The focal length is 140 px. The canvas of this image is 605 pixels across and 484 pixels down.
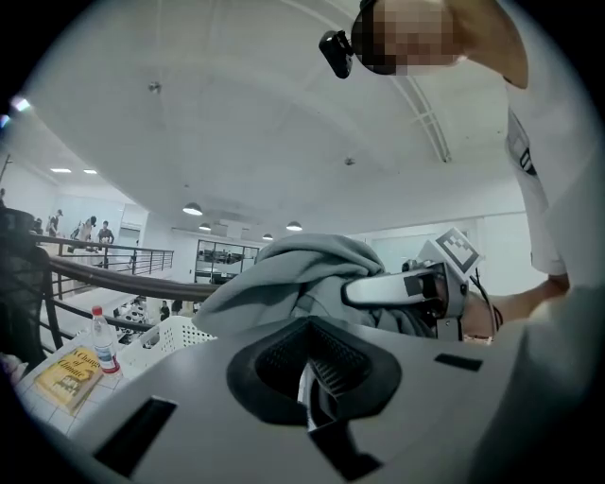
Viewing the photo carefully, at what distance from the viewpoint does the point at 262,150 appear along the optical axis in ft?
8.956

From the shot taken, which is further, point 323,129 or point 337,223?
point 337,223

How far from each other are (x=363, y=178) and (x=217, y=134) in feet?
11.540

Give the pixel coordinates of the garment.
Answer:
(293, 275)

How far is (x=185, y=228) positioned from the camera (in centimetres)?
585.9

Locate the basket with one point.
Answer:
(165, 336)

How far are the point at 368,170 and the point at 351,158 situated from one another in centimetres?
128.1

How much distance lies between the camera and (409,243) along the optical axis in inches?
160.10

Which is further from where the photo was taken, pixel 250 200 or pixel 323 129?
pixel 250 200

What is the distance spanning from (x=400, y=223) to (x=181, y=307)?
9596mm

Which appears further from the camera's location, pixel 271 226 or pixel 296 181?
pixel 271 226

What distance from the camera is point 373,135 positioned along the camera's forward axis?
6.884 ft

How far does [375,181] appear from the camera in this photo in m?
3.384

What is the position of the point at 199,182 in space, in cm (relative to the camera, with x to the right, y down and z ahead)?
(-317.1, -186.3, 358.7)

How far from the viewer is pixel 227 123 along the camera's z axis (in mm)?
1983

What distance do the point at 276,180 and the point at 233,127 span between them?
5.806 ft

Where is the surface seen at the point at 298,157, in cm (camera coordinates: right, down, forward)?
(-12.3, -193.7, 289.5)

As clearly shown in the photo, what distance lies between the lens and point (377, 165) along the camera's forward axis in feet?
9.272

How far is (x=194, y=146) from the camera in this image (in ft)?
7.659
